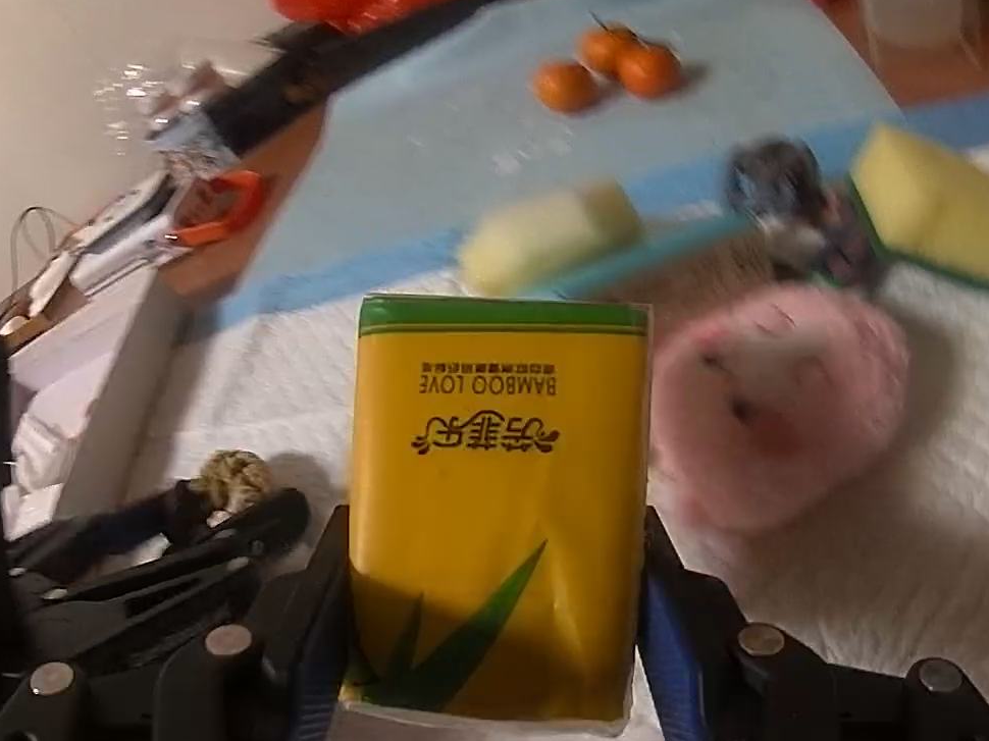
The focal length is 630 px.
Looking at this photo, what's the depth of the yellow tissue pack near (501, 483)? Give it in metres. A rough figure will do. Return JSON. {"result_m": 0.10}
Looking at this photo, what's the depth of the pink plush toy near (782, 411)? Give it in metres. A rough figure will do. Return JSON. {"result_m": 0.14}
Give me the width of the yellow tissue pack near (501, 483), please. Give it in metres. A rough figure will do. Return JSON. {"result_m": 0.05}
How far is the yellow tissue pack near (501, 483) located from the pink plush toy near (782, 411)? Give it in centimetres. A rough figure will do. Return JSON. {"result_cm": 8}
